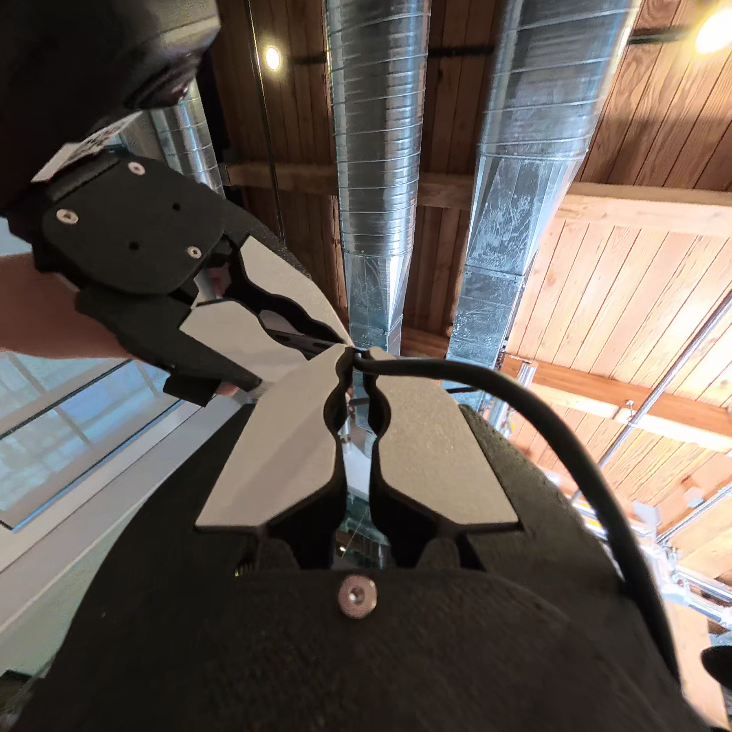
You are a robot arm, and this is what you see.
If you measured from the camera, would the spot at pixel 153,86 or the spot at pixel 339,260 be closer?
The spot at pixel 153,86
how far behind the spot at pixel 584,115, depth-wise, is the spot at pixel 93,478?
1.56m
What depth would a depth sensor at the camera report for the spot at pixel 3,144?
0.10m
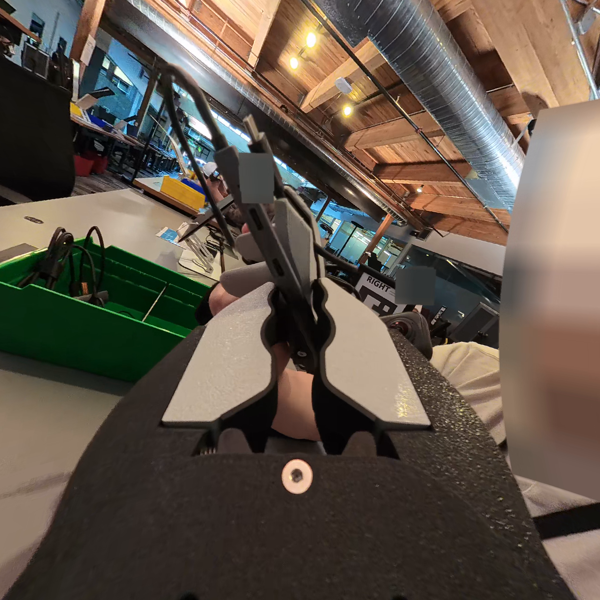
If you measured from the camera, would the green plastic bin @ 58,327 or the slim dark-grey metal hub @ 259,224 be closer?
The slim dark-grey metal hub
how far behind the tabletop @ 42,422, depth-wise, is the spot at pixel 205,50?
4.19m
What depth would a depth sensor at the camera report for the spot at pixel 96,47?
4.74m
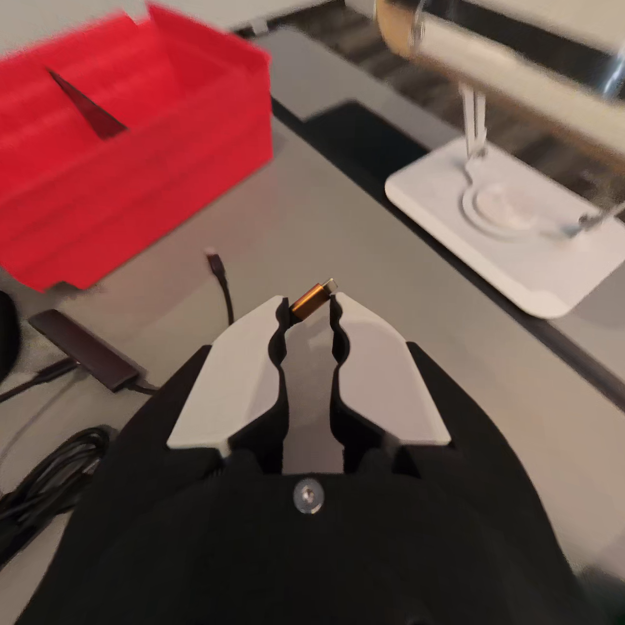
If you measured from the camera, would the spot at pixel 453,428 or the red bin @ 128,153 be closer?
The spot at pixel 453,428
how far behind the spot at pixel 41,238, depth-wise, is the spot at pixel 65,118?
0.11m
What depth would a depth sensor at the camera report for the spot at pixel 536,147?
1.46m
